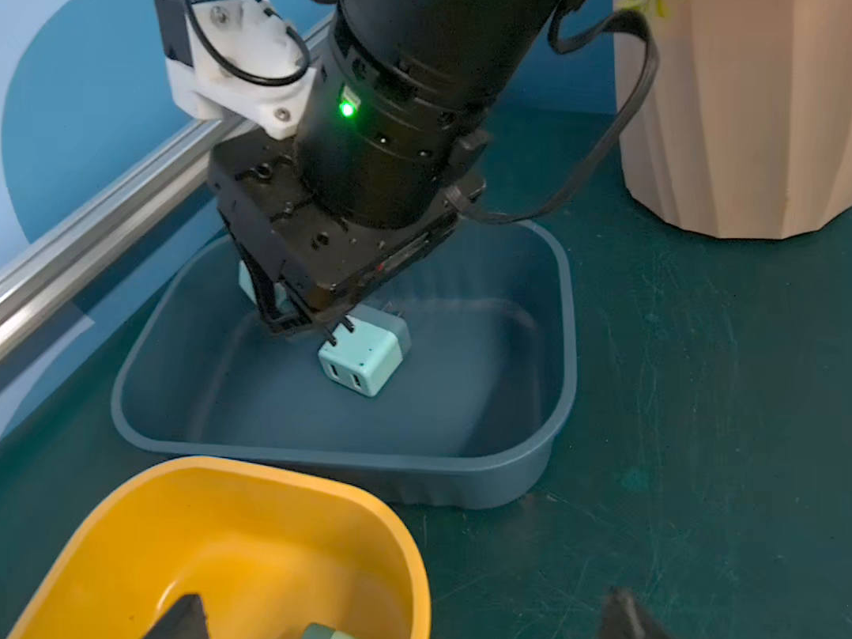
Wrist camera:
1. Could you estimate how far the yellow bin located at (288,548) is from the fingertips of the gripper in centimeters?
18.0
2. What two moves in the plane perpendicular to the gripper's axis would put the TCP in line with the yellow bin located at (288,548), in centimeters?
left by 5.5 and down by 13.1
